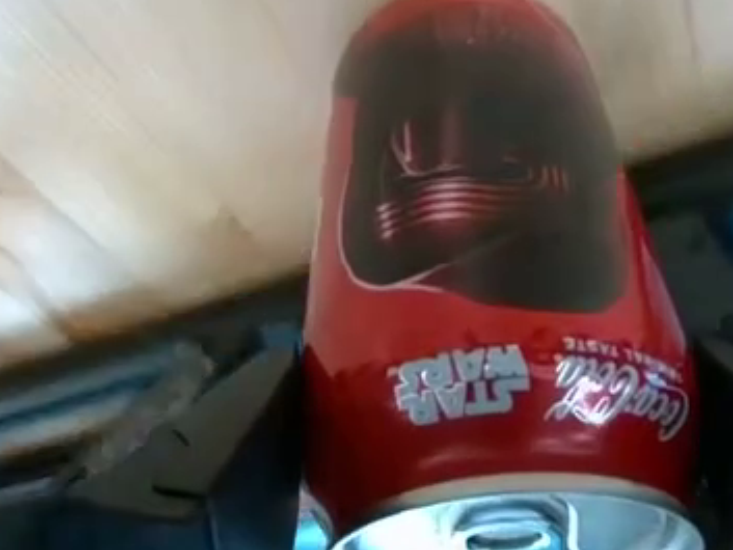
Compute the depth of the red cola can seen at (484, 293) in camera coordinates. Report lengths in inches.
It's roughly 3.2 inches from the lens.
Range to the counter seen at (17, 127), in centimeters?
That's 19.3 centimeters.
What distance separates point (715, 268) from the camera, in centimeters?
It's about 15.6 centimeters away.
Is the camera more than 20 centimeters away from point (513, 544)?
no
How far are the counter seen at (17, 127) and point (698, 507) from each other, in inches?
Roughly 7.4 inches in a straight line.
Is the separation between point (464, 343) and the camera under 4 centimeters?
no
